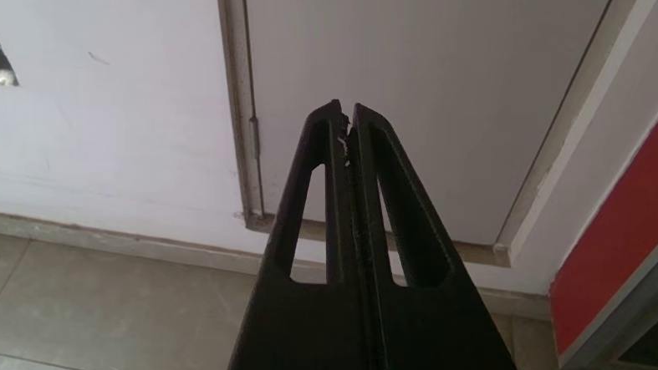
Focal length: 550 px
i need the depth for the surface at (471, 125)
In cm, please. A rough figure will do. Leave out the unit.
94
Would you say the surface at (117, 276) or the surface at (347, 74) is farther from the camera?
surface at (117, 276)
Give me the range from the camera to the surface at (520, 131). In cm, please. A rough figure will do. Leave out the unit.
93
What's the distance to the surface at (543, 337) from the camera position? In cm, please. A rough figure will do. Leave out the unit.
127
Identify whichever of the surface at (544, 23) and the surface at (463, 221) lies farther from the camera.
surface at (463, 221)
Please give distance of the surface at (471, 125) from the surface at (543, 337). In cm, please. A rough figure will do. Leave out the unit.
60
